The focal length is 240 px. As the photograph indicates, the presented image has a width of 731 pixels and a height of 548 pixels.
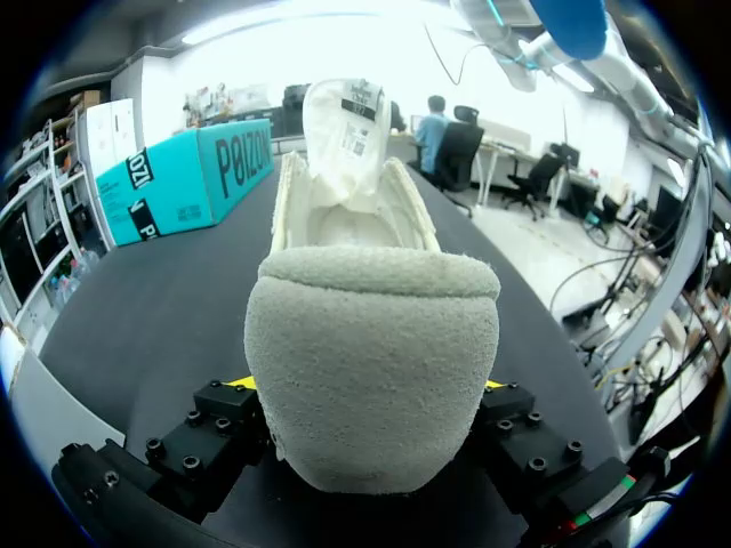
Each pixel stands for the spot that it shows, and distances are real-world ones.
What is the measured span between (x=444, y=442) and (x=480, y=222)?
2519mm

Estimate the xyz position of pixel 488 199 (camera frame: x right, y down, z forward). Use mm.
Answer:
(1621, -1098, 2822)

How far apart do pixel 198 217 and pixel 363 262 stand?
0.371 meters

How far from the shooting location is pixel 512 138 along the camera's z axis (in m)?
2.682

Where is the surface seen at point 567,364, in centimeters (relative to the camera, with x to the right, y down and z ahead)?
(16.4, 6.9, 13.9)

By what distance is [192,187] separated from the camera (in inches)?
10.52

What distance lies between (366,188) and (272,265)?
0.100 m

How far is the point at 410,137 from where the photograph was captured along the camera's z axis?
7.252ft

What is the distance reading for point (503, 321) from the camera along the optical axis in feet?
0.590

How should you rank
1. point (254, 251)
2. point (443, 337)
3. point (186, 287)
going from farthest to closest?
1. point (254, 251)
2. point (186, 287)
3. point (443, 337)

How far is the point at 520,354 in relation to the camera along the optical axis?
0.497 ft

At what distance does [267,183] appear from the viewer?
491 mm

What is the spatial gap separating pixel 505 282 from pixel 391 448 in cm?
22.0

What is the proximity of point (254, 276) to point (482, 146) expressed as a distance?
301.9 centimetres

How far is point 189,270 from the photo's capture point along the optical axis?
0.745 feet

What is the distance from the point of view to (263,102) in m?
1.968

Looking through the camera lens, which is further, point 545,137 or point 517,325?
point 545,137

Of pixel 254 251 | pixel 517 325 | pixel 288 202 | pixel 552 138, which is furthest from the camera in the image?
pixel 552 138

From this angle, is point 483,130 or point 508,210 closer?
point 483,130

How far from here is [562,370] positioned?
0.135 meters

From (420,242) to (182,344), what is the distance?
191mm

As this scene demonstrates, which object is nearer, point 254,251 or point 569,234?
point 254,251

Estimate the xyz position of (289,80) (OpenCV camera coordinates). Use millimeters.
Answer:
(-901, -2321, 1961)
